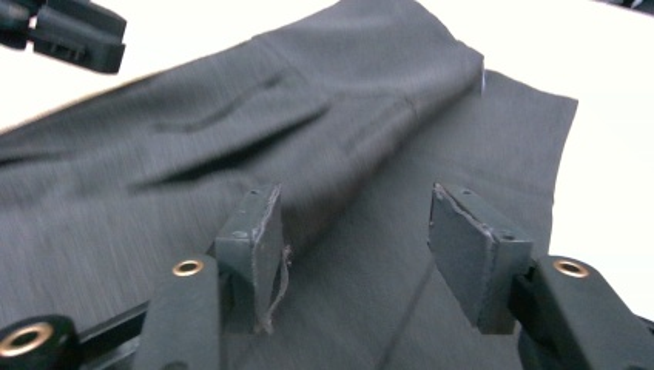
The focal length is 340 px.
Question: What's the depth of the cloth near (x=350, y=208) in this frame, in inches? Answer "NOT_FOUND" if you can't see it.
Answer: Approx. 8.0 inches

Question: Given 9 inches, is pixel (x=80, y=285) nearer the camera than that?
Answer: Yep

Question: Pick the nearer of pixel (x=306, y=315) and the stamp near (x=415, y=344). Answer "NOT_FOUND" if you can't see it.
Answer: NOT_FOUND

